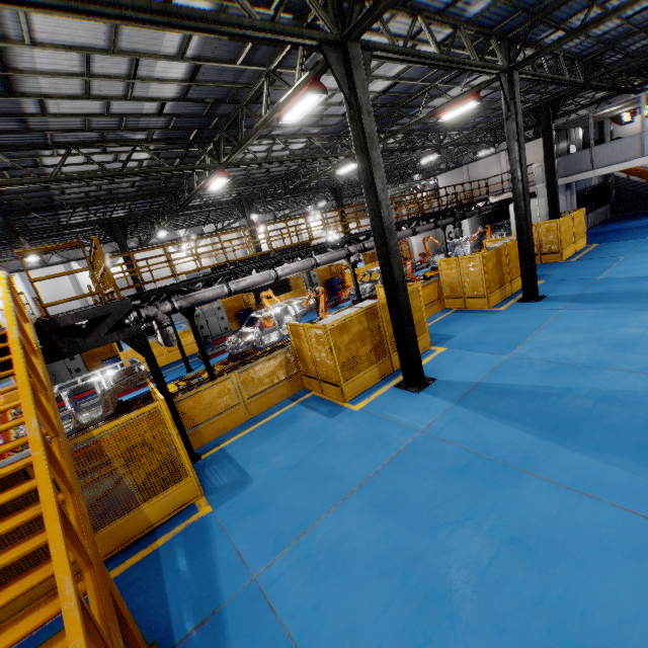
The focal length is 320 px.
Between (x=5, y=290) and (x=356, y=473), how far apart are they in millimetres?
6726

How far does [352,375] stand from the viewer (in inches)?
353

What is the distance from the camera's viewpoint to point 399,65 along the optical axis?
35.9 feet

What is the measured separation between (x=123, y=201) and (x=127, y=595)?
1825 cm

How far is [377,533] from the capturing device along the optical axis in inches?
191

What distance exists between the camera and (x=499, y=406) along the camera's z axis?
6973 mm

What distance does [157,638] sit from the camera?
4211 millimetres

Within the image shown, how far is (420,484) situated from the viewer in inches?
217

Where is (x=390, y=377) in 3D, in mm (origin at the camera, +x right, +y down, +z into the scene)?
(1967, 1577, 9609)

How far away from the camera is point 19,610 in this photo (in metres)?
5.07

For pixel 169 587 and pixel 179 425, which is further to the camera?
pixel 179 425

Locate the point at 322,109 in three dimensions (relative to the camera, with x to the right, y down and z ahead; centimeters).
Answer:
(-6, -855, 1293)

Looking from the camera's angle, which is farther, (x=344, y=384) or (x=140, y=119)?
(x=140, y=119)

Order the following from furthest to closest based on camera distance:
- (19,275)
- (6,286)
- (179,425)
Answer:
(19,275) → (179,425) → (6,286)

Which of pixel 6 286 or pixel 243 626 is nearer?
pixel 243 626

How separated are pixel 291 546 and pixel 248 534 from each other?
0.88 m

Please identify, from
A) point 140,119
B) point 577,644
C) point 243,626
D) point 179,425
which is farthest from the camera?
point 140,119

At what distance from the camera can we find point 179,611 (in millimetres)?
4480

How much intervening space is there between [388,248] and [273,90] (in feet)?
23.0

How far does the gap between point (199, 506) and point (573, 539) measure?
20.0 feet

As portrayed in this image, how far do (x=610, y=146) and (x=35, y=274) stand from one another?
40891 millimetres

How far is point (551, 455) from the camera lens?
5.39 m

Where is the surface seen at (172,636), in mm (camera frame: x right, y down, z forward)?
(-1956, 4037, 4188)
